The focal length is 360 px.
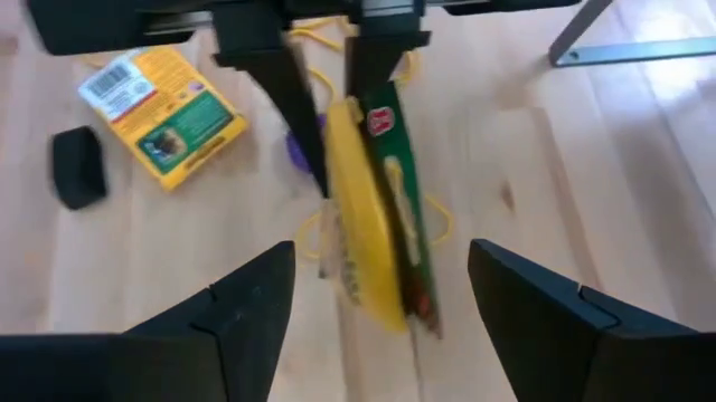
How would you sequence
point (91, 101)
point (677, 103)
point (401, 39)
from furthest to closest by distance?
point (677, 103) → point (91, 101) → point (401, 39)

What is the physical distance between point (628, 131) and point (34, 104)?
1.461 ft

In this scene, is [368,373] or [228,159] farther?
[228,159]

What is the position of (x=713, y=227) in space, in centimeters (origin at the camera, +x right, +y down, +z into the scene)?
(26.1, 2.1, 26.3)

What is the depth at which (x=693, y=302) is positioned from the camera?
249 mm

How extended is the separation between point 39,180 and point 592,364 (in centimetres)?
32.0

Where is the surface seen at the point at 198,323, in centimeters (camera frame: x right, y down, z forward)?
(-2.6, 2.1, 6.0)

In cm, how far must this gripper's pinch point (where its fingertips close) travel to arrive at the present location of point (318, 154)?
7.3

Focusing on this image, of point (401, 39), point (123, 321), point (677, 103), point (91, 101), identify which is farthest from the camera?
point (677, 103)

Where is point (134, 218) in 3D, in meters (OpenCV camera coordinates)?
(-0.148, 0.013, 0.243)

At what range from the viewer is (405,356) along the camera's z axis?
233 mm

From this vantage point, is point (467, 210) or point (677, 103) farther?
point (677, 103)

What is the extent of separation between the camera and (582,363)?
0.063 meters

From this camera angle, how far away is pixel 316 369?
22.9 cm

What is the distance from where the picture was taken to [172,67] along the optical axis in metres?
0.265

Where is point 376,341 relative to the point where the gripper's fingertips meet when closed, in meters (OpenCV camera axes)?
(0.003, 0.073, 0.125)

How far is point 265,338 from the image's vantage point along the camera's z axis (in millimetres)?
79

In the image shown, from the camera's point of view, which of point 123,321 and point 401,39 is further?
point 123,321

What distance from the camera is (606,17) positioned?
0.307m

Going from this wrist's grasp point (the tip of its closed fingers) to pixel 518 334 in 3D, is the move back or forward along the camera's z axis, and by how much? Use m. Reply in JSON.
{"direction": "back", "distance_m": 0.027}

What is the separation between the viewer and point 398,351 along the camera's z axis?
0.233m

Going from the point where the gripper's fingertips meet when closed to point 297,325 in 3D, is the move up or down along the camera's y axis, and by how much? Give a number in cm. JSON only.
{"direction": "down", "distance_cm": 6.4}

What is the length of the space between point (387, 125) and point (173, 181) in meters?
0.171

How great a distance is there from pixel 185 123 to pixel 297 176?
8.6cm

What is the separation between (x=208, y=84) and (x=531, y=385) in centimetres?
26.5

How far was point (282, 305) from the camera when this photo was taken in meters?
0.090
